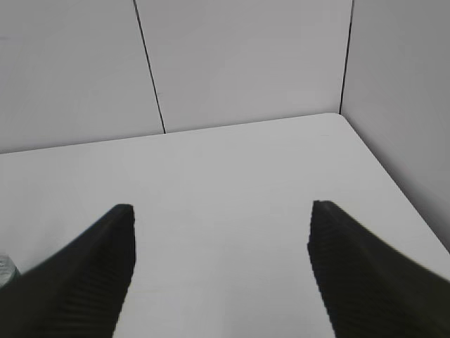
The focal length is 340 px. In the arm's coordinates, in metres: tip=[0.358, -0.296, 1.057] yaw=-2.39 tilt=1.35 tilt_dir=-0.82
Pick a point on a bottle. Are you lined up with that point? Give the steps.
Bottle: at (5, 269)
Going straight down, the gripper lands: below the image
Error right in the image ≈ -0.235 m
Error up in the image ≈ 0.151 m
Image right, in the arm's axes = (cos(yaw), sin(yaw)) = (cos(-2.39), sin(-2.39)) = (-0.731, -0.683)
Image up, in the arm's axes = (-sin(yaw), cos(yaw)) = (0.683, -0.731)
Move = error right * image right + error up * image up = -0.235 * (-0.731, -0.683) + 0.151 * (0.683, -0.731) = (0.275, 0.050) m
New position = tip + move = (0.358, -0.296) + (0.275, 0.050) = (0.633, -0.246) m
Distance to move = sqrt(0.275^2 + 0.050^2) = 0.280 m
Lined up (within 0.02 m)? 0.280 >= 0.02, so no
